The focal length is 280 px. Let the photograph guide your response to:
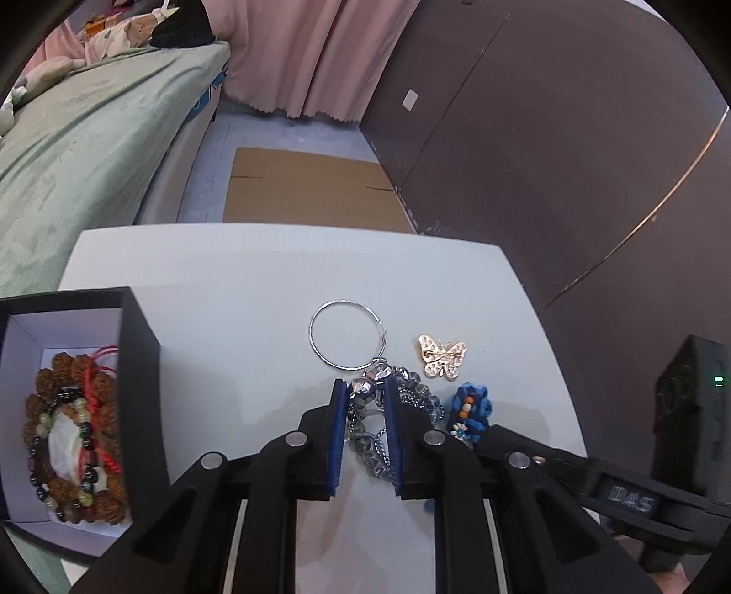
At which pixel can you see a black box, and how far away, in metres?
[137, 366], 0.088 metres

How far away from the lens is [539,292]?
58.6 cm

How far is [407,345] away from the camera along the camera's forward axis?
19.5cm

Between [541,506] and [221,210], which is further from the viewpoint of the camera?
[221,210]

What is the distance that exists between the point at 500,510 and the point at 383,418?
0.107m

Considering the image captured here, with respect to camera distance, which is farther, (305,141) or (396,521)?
(305,141)

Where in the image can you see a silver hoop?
(346, 335)

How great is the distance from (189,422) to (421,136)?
1.148 m

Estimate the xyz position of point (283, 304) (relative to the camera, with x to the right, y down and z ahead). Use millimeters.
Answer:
(-53, -6, 176)

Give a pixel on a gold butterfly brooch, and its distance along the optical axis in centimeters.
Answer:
(442, 355), 19.5 centimeters

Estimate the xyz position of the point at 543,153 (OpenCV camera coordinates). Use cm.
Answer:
(44.3, -39.6, 50.7)

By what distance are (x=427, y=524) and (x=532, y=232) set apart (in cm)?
67.5

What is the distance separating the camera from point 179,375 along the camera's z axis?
0.421ft

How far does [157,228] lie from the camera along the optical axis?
0.165m

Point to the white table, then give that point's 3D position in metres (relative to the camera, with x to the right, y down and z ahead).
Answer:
(229,297), at (-0.086, -0.010, 0.164)

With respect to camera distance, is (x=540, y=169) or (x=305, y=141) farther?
(x=305, y=141)

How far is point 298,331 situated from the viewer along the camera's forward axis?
17.1 centimetres

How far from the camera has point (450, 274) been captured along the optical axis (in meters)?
0.252

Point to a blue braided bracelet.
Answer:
(473, 409)

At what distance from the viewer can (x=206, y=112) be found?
27.85 inches

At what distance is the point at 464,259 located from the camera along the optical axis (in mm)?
272

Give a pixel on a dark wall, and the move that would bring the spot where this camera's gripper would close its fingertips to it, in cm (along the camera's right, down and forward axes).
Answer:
(548, 160), offset (44.8, -40.6, 37.0)

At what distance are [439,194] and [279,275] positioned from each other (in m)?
0.858
